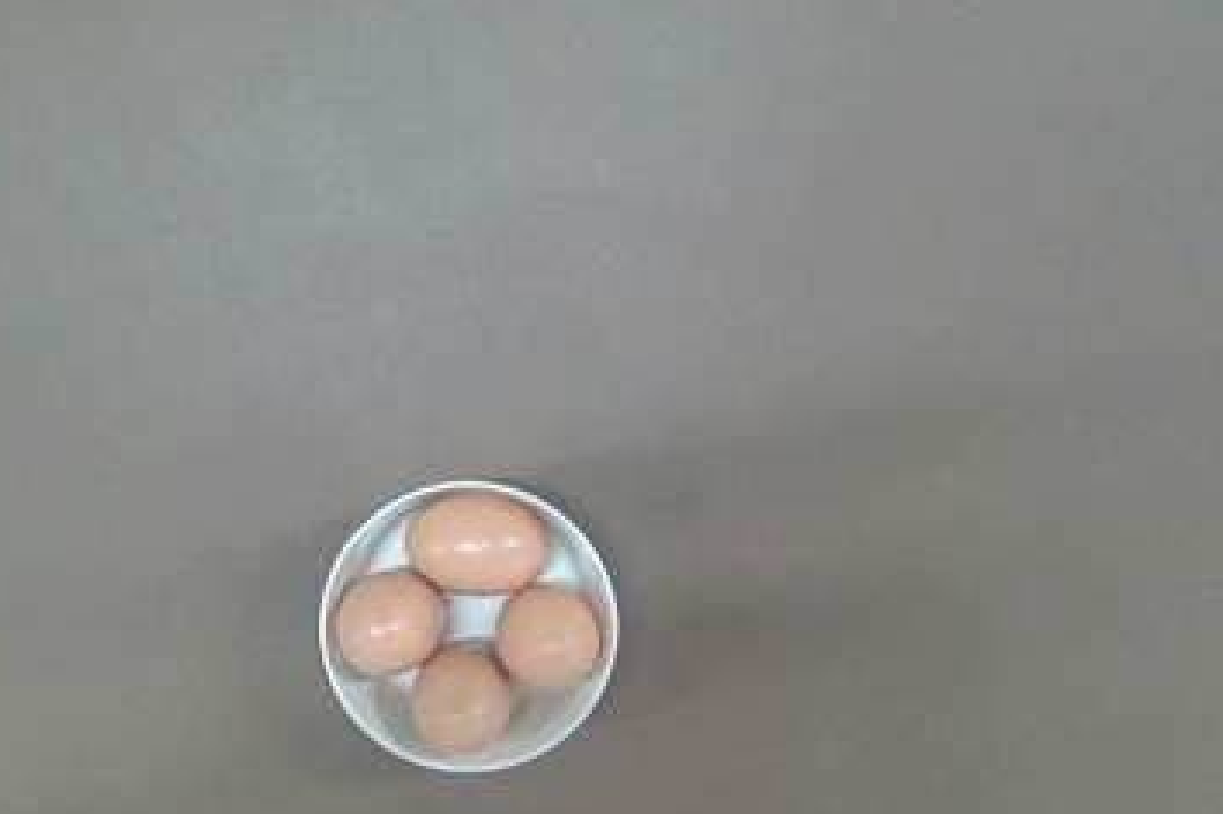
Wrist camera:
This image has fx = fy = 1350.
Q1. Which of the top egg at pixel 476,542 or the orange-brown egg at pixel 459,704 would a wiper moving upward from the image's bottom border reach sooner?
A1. the orange-brown egg

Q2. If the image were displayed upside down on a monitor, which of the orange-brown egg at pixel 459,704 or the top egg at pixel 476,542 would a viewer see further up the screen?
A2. the orange-brown egg

